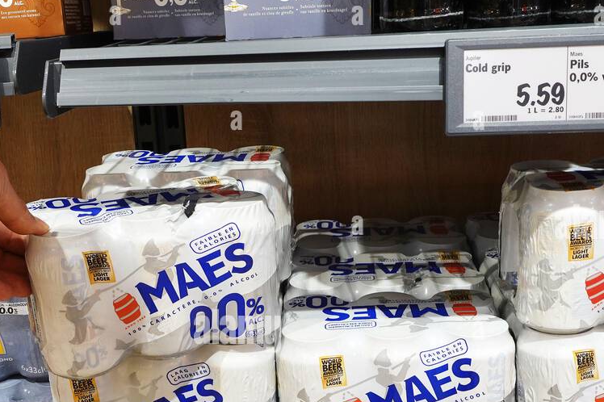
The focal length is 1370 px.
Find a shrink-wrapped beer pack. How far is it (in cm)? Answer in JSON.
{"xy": [150, 277], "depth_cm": 113.1}
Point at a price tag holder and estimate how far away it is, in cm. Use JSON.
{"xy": [569, 83], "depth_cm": 104.8}
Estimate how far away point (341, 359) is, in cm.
115.5
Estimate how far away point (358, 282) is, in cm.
129.0
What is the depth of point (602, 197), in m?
1.116
